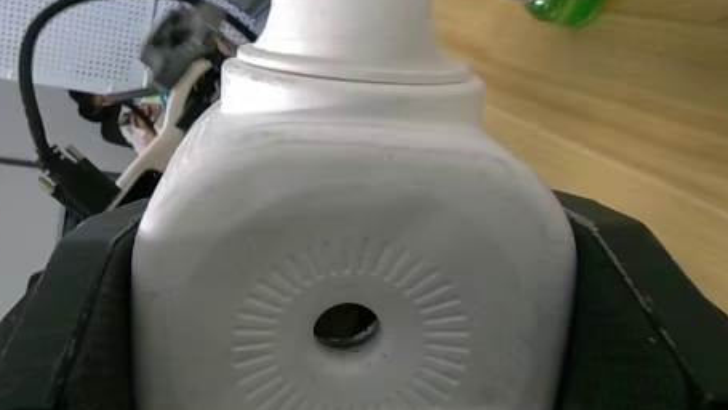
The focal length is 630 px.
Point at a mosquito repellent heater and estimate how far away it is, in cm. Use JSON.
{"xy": [349, 317], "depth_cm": 8.0}
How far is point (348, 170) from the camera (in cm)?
7.1
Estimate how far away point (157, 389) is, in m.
0.078
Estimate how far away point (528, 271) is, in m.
0.073
